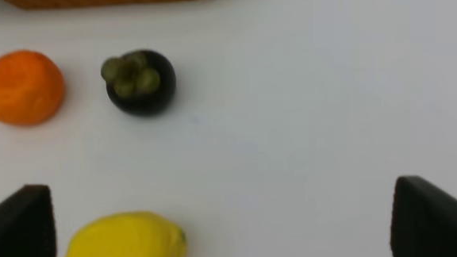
Question: How far are the fingers' ends from the mangosteen seen at (139, 77)?
Answer: around 0.290 meters

Question: How far is the lemon seen at (139, 241) in front of your fingers, counting only the direction they point?
Answer: around 0.152 meters

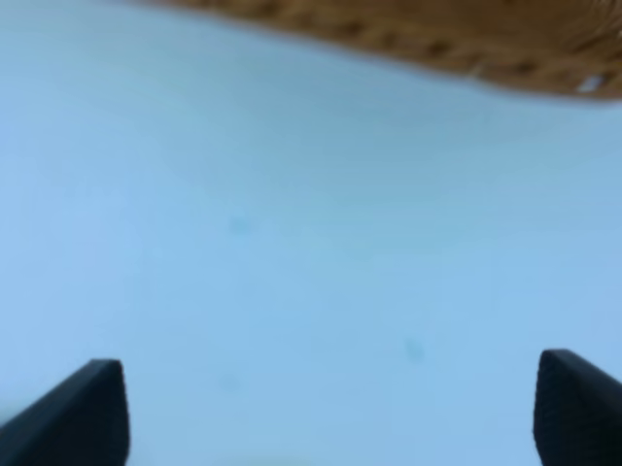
Question: How far are the fingers' ends from the orange-tan basket seen at (542, 46)?
Answer: around 0.180 meters

